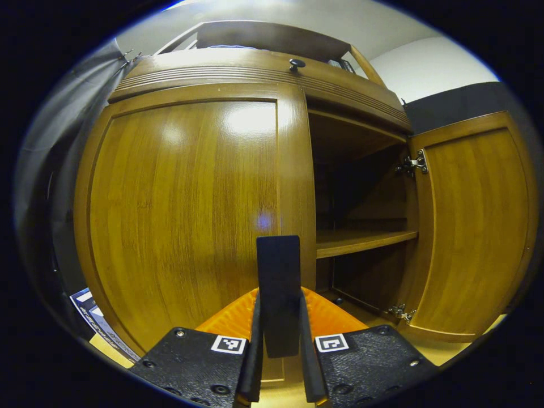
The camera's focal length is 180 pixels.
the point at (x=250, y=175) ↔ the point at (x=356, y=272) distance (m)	0.46
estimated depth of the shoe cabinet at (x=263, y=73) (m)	0.16
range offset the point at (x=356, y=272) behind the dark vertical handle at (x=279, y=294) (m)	0.33
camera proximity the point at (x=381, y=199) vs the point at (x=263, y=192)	point at (x=263, y=192)
